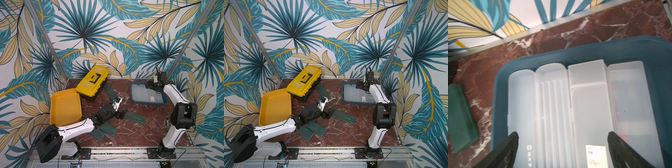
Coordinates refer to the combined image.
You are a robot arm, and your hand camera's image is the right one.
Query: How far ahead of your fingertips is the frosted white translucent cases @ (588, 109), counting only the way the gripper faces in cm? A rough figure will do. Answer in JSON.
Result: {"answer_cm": 8}
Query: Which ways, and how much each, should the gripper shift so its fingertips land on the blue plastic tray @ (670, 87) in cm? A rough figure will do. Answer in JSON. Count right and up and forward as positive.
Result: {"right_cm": 18, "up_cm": 1, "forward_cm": 8}
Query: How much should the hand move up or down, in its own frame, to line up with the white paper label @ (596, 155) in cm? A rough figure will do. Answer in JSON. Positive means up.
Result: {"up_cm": -9}
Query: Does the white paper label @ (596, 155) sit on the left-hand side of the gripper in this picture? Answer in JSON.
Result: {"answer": false}
